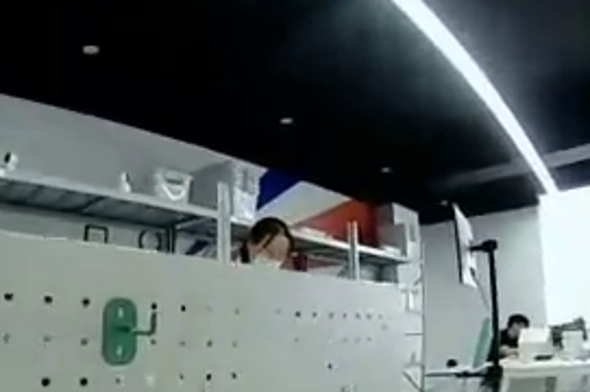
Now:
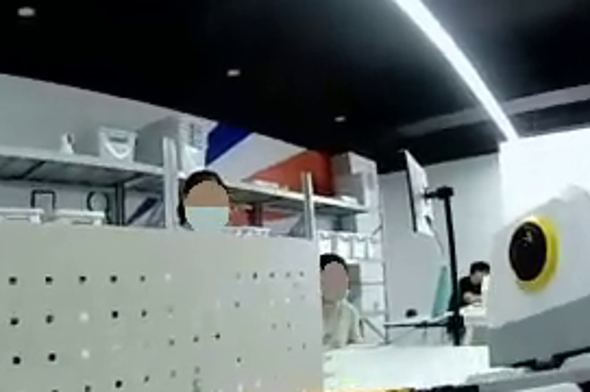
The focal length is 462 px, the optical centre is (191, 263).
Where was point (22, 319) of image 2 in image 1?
[185, 337]
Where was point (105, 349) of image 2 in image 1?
[246, 368]
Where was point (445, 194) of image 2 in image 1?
[489, 247]
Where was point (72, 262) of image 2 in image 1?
[226, 290]
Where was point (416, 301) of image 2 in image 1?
[457, 352]
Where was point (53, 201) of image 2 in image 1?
[105, 237]
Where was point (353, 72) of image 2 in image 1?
[401, 123]
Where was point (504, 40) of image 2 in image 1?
[545, 90]
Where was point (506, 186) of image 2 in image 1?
[545, 239]
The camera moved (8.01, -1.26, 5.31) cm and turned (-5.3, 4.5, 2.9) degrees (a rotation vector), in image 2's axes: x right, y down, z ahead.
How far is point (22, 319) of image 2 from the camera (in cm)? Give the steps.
In image 1: (185, 337)
Lens distortion: too large to triangulate
Depth: about 28.2 cm
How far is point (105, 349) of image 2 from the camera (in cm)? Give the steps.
In image 1: (246, 368)
Lens distortion: small
With the camera's turn undone = (246, 368) rotated by (5.3, -4.5, -2.9) degrees = (213, 321)
Disparity in x = 213 - 105 = 108 px
Pixels from centre = 213 - 191 = 22 px
Depth = (focal length * move right - pixels from centre * move ahead) / disparity = (462 * 8.01 - 22 * 5.31) / 108 = (3700.62 - 116.82) / 108 = 3583.8 / 108 = 33.2 cm
